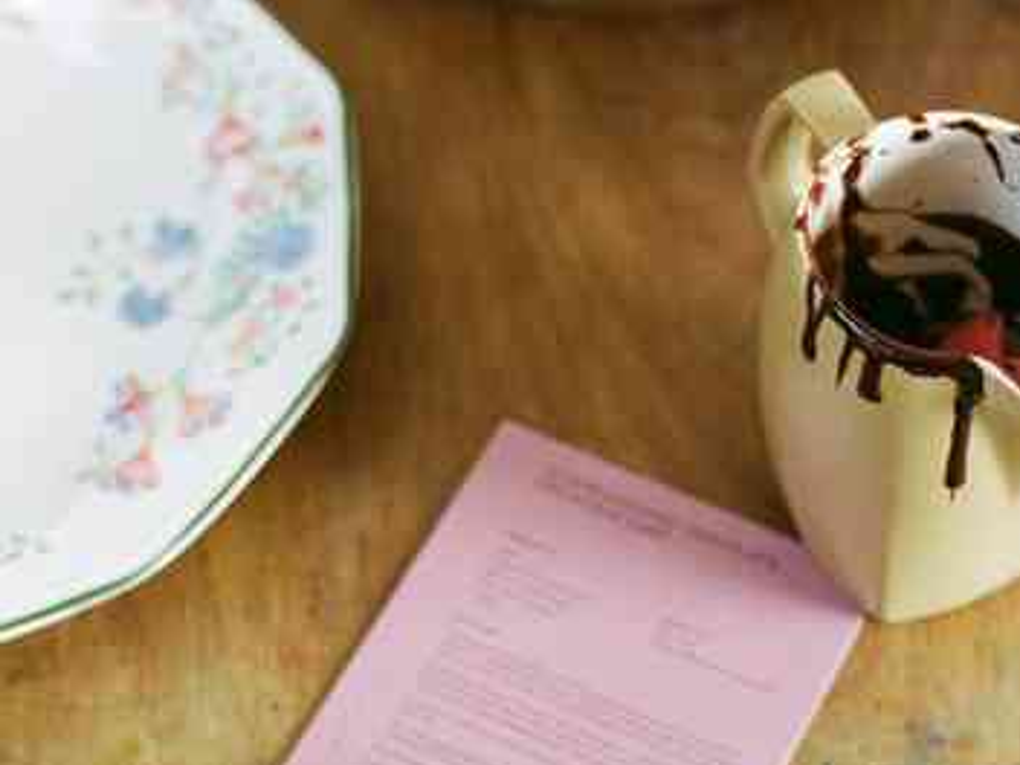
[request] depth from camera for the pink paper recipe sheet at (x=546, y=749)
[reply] About 101.7 centimetres.
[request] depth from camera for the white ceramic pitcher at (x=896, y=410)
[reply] About 94.7 centimetres.
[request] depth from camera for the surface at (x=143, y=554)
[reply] About 102.4 centimetres.
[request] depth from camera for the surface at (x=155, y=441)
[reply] About 106.3 centimetres.
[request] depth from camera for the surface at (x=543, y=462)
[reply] About 107.1 centimetres.
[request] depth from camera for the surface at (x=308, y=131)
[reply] About 111.0 centimetres.
